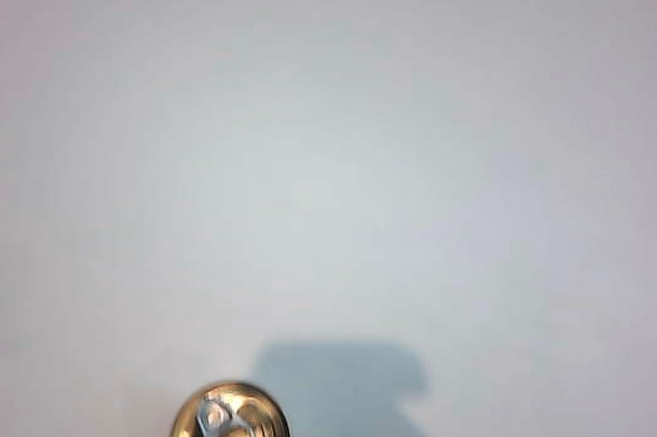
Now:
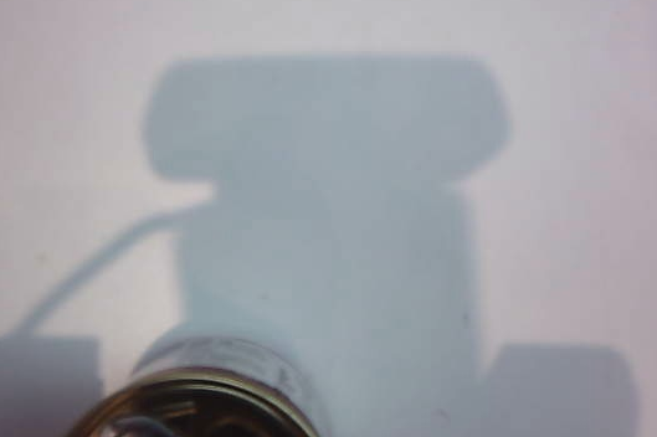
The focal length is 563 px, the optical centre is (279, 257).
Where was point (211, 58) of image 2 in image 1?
[254, 270]
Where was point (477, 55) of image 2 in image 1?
[364, 281]
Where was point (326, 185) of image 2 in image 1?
[297, 327]
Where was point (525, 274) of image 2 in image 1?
[382, 375]
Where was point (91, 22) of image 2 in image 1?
[206, 251]
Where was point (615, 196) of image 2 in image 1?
[420, 345]
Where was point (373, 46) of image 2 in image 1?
[321, 273]
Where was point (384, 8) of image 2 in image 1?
[327, 259]
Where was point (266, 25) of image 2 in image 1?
[278, 260]
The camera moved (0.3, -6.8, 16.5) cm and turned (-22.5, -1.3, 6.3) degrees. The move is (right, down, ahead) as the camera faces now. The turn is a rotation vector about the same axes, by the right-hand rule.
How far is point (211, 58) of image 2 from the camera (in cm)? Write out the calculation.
In image 1: (254, 270)
Lens distortion: small
Corrected for the turn = (254, 270) rotated by (22.5, 1.3, -6.3) degrees = (254, 42)
Shift in x = 254 − 211 = 43 px
Pixels from centre = 254 − 279 = -25 px
Depth = (focal length × move right − pixels from centre × move ahead) ÷ shift = (563 × 0.3 − (-25) × 16.5) ÷ 43 = (168.9 − (-412.5)) ÷ 43 = 581.4 ÷ 43 = 13.5 cm
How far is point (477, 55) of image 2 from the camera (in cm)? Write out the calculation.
In image 1: (364, 281)
Lens distortion: small
Corrected for the turn = (364, 281) rotated by (22.5, 1.3, -6.3) degrees = (373, 40)
Shift in x = 373 − 477 = -104 px
Pixels from centre = 373 − 279 = 94 px
Depth = (focal length × move right − pixels from centre × move ahead) ÷ shift = (563 × 0.3 − 94 × 16.5) ÷ (-104) = (168.9 − 1551) ÷ (-104) = -1382.1 ÷ (-104) = 13.3 cm
